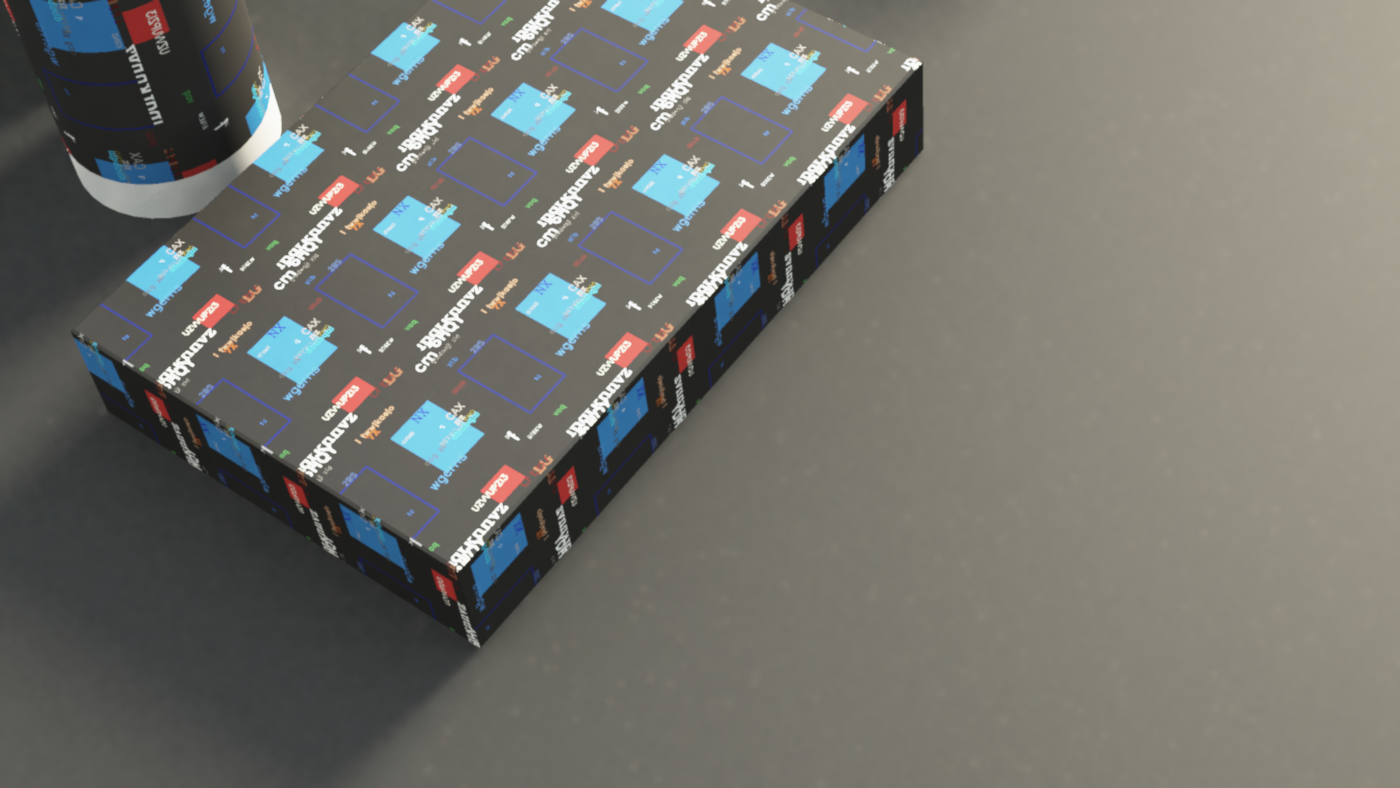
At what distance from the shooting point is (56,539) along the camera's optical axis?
25.50 inches

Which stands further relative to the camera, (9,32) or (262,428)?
(9,32)

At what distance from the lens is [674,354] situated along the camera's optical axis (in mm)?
631

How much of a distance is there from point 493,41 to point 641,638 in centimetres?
18.6

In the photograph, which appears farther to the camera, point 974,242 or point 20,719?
point 974,242

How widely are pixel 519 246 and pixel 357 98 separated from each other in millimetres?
76

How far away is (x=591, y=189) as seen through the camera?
65.7 centimetres

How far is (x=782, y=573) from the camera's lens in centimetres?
62.3

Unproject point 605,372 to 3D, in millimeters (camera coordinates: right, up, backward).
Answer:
(-24, 5, -619)

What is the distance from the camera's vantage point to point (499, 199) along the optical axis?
657mm

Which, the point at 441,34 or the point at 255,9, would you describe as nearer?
the point at 441,34

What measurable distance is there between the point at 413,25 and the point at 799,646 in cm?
22.0

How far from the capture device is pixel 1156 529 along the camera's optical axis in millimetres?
622

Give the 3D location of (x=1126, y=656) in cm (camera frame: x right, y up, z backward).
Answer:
(10.6, -6.5, -60.1)

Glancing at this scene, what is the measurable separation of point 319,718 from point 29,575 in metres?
0.09

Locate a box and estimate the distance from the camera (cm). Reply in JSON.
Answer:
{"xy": [502, 274], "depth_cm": 64.1}

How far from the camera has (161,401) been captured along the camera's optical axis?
0.64 meters

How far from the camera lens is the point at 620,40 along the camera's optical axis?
69.0cm
